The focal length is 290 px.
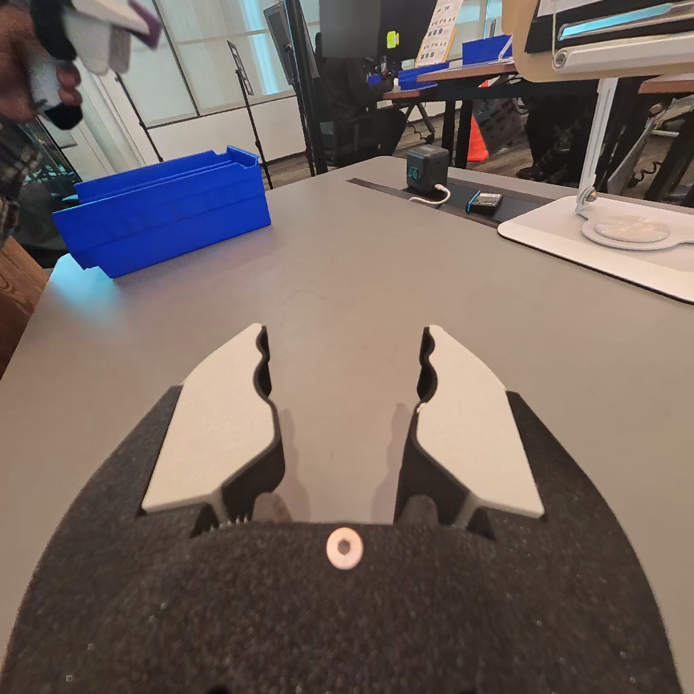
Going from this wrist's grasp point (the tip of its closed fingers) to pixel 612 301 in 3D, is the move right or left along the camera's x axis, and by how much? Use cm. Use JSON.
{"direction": "right", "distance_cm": 23.1}

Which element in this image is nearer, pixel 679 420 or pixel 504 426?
pixel 504 426

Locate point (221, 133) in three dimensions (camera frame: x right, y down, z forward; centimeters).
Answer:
(-179.8, -305.6, 416.9)

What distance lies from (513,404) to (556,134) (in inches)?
106.74

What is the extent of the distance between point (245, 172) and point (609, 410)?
509 mm

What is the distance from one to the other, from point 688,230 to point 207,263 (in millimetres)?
580

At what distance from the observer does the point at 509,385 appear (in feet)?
0.68

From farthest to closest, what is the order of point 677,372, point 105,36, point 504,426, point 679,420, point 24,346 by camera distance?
point 24,346 → point 105,36 → point 677,372 → point 679,420 → point 504,426

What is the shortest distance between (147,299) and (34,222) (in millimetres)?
2382

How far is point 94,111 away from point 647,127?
496.1cm

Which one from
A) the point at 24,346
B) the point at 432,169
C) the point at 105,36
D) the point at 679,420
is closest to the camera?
the point at 679,420

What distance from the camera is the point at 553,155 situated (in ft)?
6.69

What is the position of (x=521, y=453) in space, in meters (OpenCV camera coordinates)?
(0.042, 0.026, 0.070)

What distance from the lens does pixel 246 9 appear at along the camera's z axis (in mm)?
3708

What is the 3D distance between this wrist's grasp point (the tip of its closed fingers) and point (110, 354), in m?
0.30

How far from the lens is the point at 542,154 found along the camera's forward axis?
2.08 m

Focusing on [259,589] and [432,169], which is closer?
[259,589]

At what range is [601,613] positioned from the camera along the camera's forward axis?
0.05m

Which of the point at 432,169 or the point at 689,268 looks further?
the point at 432,169

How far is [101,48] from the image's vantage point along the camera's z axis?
0.28m

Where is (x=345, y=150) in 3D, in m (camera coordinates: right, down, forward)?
(-0.010, -1.503, 2.227)

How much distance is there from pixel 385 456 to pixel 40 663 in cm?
16.0

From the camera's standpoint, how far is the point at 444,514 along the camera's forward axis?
2.70 inches

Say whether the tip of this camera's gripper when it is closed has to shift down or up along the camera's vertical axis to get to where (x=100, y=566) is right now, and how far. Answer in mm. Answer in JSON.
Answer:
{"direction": "down", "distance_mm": 47}

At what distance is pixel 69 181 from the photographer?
2339 mm

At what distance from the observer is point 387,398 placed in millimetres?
215

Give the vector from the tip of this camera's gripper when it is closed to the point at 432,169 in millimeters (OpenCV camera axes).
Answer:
(142, -286, 341)
